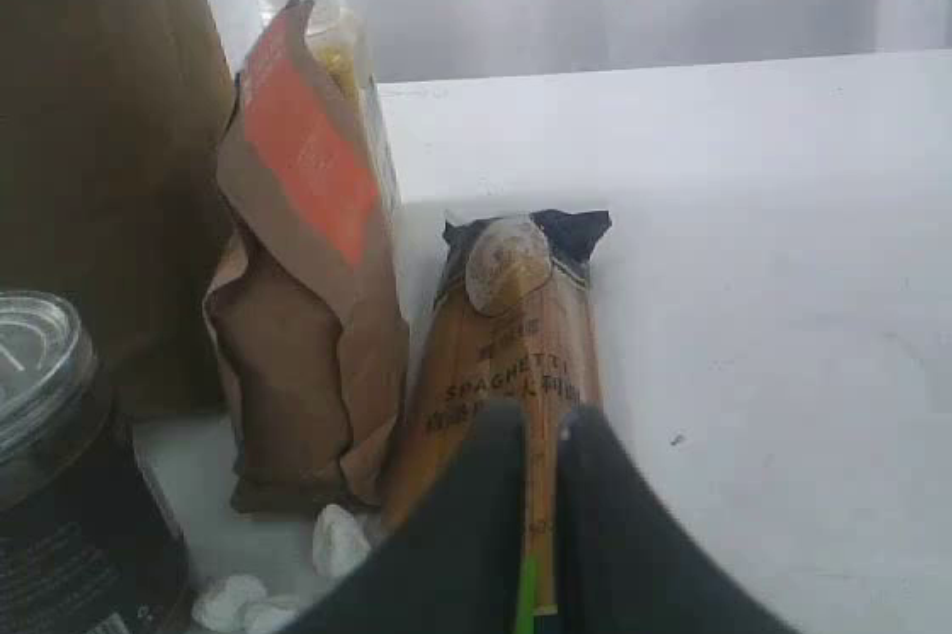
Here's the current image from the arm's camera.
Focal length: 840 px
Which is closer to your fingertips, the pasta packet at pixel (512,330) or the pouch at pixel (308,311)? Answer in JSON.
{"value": "pouch"}
